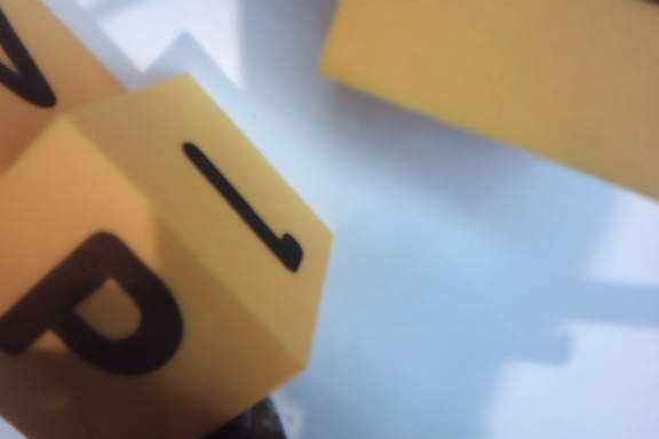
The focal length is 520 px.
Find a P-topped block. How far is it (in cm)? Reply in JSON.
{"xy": [126, 296], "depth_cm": 7.5}
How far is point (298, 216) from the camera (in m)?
0.114
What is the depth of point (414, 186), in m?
0.120
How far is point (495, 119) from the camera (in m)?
0.065
